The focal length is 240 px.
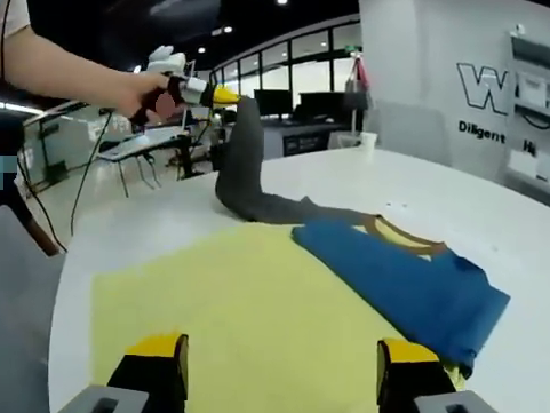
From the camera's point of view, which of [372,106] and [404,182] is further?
[372,106]

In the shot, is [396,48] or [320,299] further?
[396,48]

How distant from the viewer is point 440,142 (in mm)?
1078

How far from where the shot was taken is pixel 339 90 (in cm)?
343.9

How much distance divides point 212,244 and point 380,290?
0.236 m

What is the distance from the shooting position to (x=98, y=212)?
509 mm

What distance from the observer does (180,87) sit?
1.163 ft

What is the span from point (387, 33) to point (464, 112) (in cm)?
115.4

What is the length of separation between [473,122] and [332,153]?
1.983 metres

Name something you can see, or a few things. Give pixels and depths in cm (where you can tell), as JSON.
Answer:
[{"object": "white worktop", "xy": [539, 229]}, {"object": "dark sleeve", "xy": [241, 159], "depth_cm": 42.4}, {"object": "yellow template", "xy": [241, 343], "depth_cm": 18.5}, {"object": "garment", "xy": [403, 279], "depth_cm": 23.9}]

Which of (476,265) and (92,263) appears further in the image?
(92,263)

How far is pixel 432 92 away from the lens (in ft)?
6.166

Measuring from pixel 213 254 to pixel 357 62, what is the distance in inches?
106.37

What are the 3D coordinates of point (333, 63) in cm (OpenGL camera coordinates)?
(92.1, 233.9, -335.8)

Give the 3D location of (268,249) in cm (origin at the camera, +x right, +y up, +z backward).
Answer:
(-0.9, -5.8, -32.1)

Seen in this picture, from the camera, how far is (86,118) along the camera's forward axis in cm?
393.8

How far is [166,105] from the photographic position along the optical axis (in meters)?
0.361

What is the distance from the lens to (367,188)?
0.541 metres
